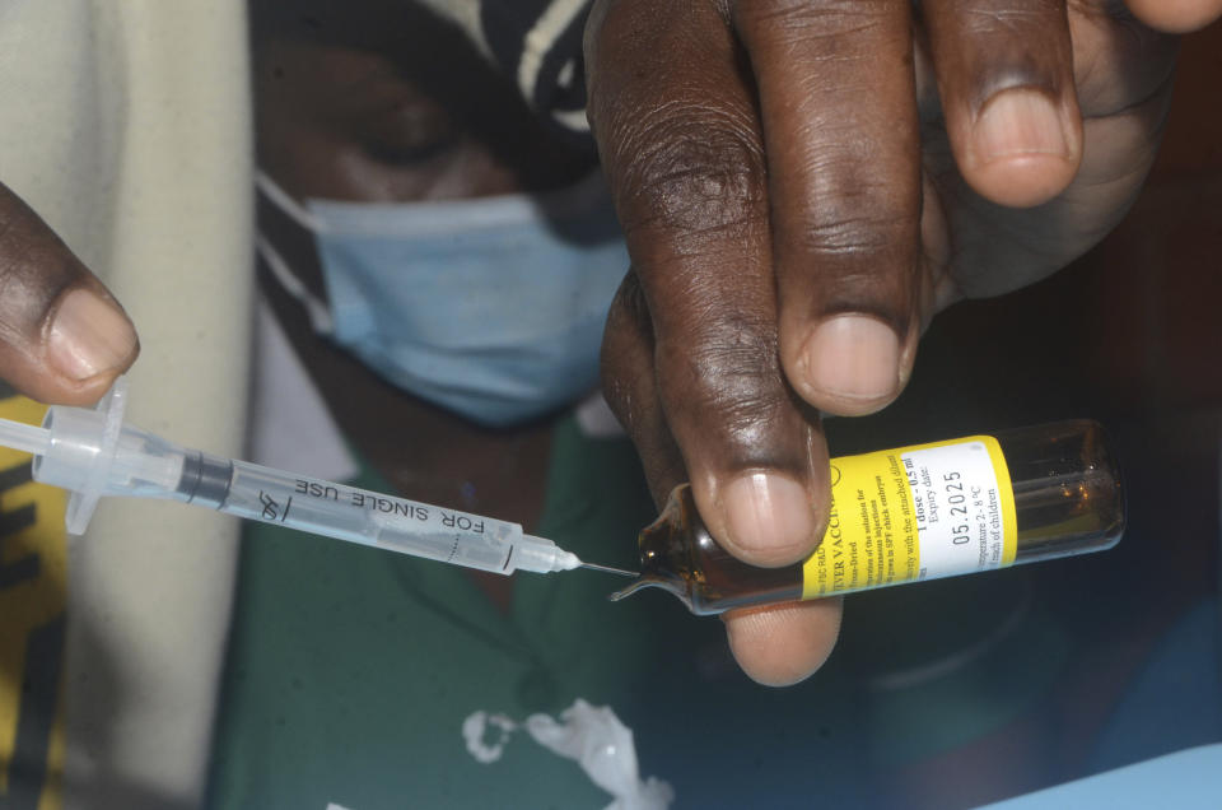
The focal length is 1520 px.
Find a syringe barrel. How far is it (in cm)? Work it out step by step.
Location: (357, 515)
Opposite edges: (183, 469), (512, 550)
Size in the image = √((512 - 183)² + (550 - 469)²) = 339 px
Real size ≈ 4.6 cm
Distance from the camera = focal length · real size / size in the image = 1520 · 4.6 / 339 = 20.6 cm
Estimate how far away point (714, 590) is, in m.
0.201
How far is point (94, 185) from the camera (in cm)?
26.0
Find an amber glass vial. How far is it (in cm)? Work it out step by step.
Location: (1040, 522)
Opposite edges: (616, 595), (1120, 480)
Size in the image = √((1120 - 616)² + (595 - 480)²) = 517 px
Real size ≈ 6.9 cm
Distance from the camera = focal length · real size / size in the image = 1520 · 6.9 / 517 = 20.3 cm
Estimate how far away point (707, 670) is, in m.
0.295
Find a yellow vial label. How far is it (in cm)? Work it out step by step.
Location: (914, 517)
Opposite edges: (802, 568), (1008, 482)
Size in the image = √((1008 - 802)² + (568 - 482)²) = 223 px
Real size ≈ 2.8 cm
Distance from the camera = focal length · real size / size in the image = 1520 · 2.8 / 223 = 19.1 cm
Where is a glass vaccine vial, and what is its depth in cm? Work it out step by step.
Location: (913, 518)
Opposite edges: (615, 595), (1119, 476)
Size in the image = √((1119 - 615)² + (595 - 476)²) = 518 px
Real size ≈ 6.6 cm
Distance from the camera = focal length · real size / size in the image = 1520 · 6.6 / 518 = 19.4 cm
